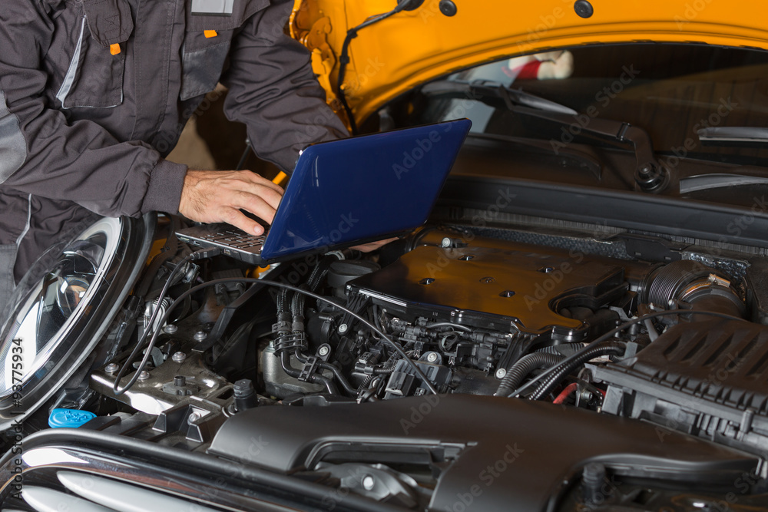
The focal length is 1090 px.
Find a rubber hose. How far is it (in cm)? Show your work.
Position in the image: (575, 365)
Opposite edges: (529, 397), (623, 343)
Size in pixels = sqrt((623 - 529)^2 + (397 - 343)^2) = 108 px
True size ≈ 12.7 cm
Depth = focal length * true size / size in pixels = 1090 * 12.7 / 108 = 128.2 cm
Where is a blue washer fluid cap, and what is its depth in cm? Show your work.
Position in the image: (69, 418)
Opposite edges: (48, 420), (95, 416)
Size in pixels = sqrt((95 - 48)^2 + (420 - 416)^2) = 47 px
True size ≈ 6.1 cm
Depth = focal length * true size / size in pixels = 1090 * 6.1 / 47 = 141.5 cm
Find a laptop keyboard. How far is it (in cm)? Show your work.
Position in the image: (226, 241)
Opposite edges: (178, 232), (260, 249)
Size in pixels = sqrt((260 - 178)^2 + (249 - 232)^2) = 84 px
True size ≈ 11.6 cm
Depth = focal length * true size / size in pixels = 1090 * 11.6 / 84 = 150.5 cm
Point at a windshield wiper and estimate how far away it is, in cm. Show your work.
Position in the image: (567, 119)
Opposite edges: (426, 84), (668, 170)
Size in pixels = sqrt((668 - 426)^2 + (170 - 84)^2) = 257 px
True size ≈ 39.9 cm
Depth = focal length * true size / size in pixels = 1090 * 39.9 / 257 = 169.2 cm
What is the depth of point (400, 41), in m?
1.745
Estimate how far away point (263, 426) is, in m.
1.226
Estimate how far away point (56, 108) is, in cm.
162.3
